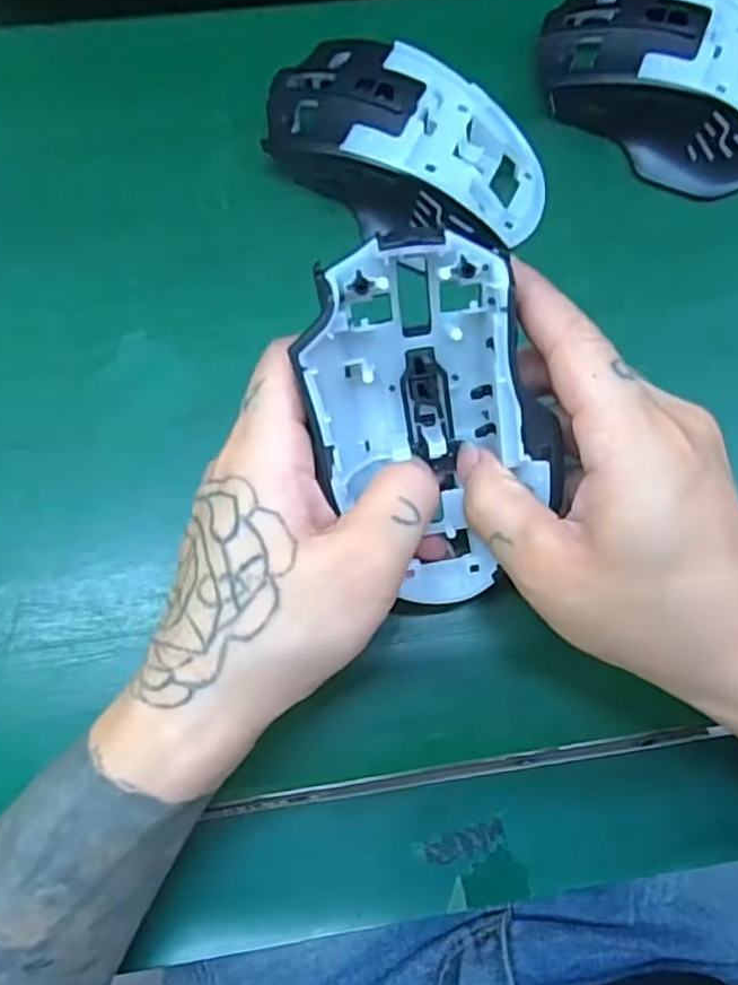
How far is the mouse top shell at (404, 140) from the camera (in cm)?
27.7
